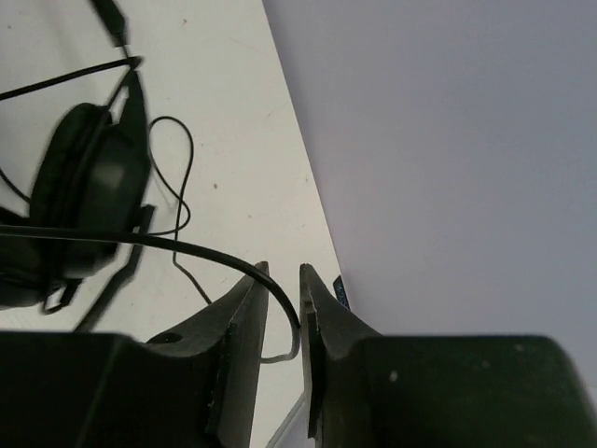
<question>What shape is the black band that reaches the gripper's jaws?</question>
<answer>It is a long, thin, curved arc.</answer>
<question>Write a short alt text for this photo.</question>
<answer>A black gripper is next to a black headset with a thin cable on a pale surface.</answer>
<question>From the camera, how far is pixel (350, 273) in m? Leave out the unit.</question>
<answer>0.735</answer>
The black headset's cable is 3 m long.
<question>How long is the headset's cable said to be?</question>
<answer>The headset's cable is 3 m long.</answer>
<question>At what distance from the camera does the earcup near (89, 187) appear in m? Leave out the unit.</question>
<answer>0.180</answer>
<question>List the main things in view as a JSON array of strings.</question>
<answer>["black headset", "thin black cable", "black gripper jaws", "pale tabletop"]</answer>
